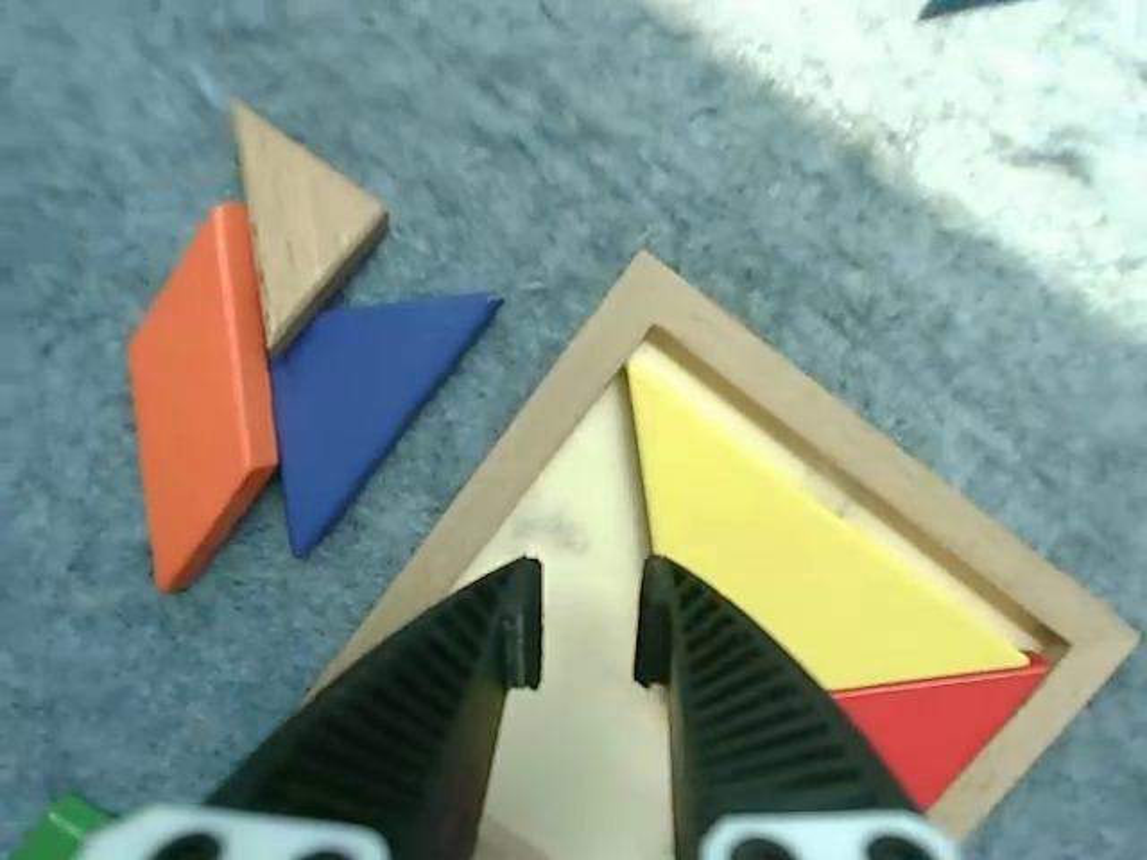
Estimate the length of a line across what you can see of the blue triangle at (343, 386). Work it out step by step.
Actual size ≈ 2.6 cm
Endpoints: (290, 345), (403, 432)
Size in pixels = √((403 - 290)² + (432 - 345)²) = 143 px
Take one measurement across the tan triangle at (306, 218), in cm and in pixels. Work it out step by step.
Actual size ≈ 2.4 cm
Endpoints: (252, 227), (383, 207)
Size in pixels = √((383 - 252)² + (227 - 207)²) = 133 px
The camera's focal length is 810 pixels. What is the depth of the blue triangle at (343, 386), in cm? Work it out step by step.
Depth = focal length · actual size / size in pixels = 810 · 2.6 / 143 = 14.7 cm
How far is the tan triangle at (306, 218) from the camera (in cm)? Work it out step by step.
Depth = focal length · actual size / size in pixels = 810 · 2.4 / 133 = 14.6 cm
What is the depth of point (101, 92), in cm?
15.4
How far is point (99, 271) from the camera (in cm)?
15.8
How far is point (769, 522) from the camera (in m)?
0.15
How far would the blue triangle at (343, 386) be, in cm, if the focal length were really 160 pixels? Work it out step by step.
Depth = focal length · actual size / size in pixels = 160 · 2.6 / 143 = 2.9 cm
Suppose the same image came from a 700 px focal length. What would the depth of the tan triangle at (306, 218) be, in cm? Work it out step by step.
Depth = focal length · actual size / size in pixels = 700 · 2.4 / 133 = 12.6 cm
